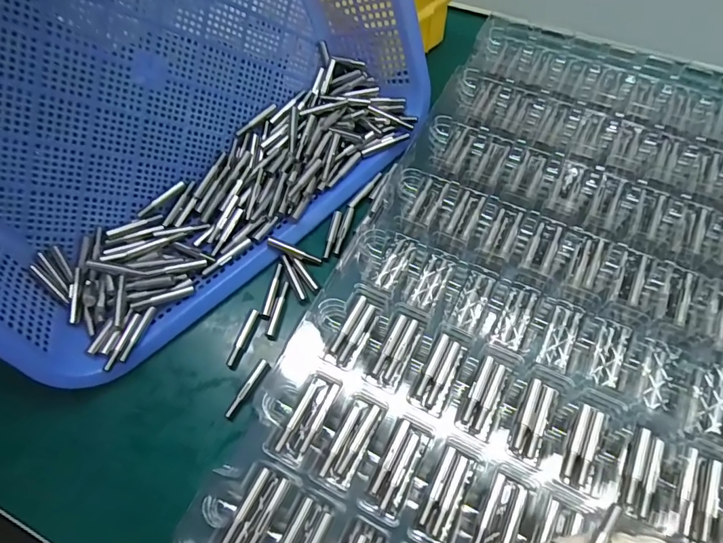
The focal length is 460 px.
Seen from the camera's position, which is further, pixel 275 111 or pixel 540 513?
pixel 275 111

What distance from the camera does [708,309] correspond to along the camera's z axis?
0.30m

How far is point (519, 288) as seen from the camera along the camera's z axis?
1.034ft

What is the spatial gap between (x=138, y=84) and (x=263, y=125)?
3.92 inches

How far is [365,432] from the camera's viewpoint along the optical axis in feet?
0.89

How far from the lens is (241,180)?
0.37 metres

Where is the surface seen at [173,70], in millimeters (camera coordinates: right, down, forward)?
(-138, -147, 335)

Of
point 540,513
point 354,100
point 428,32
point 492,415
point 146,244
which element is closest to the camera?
point 540,513

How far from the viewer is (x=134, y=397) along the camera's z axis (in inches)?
12.10

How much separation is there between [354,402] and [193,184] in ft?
0.72

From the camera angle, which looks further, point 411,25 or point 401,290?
point 411,25

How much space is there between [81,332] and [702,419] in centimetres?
40.6

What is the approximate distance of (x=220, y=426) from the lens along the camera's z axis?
0.30 metres

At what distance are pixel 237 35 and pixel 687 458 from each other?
413 mm

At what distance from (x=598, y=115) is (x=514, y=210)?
125 mm

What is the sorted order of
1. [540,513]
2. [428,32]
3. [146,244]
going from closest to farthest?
[540,513]
[146,244]
[428,32]

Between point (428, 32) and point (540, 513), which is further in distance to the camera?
point (428, 32)

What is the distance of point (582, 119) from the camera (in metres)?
0.38

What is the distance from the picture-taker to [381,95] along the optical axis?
1.328 ft

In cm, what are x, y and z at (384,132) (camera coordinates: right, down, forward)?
(2.0, -11.9, 39.0)

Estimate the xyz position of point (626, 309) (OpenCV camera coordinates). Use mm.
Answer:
(176, 25, 304)

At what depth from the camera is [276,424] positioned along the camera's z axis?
270 mm

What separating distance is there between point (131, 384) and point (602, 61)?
460 mm
